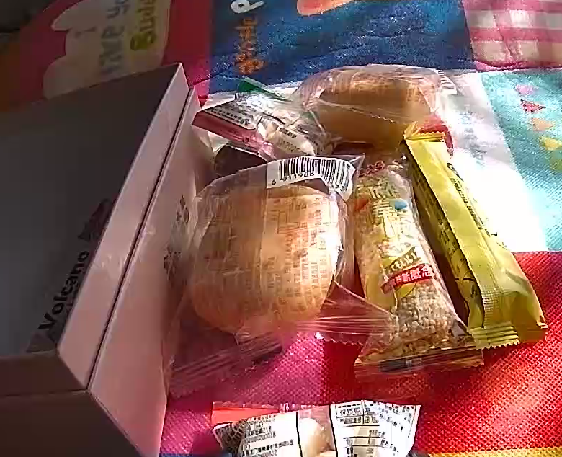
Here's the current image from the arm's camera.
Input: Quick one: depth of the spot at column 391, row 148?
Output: 27.3 cm
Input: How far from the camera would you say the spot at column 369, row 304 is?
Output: 19.0 cm
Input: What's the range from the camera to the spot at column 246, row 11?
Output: 42.4 cm
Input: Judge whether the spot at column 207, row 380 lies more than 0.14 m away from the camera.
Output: yep
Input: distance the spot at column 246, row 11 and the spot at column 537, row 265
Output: 31.7 cm
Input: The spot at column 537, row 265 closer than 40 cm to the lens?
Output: yep
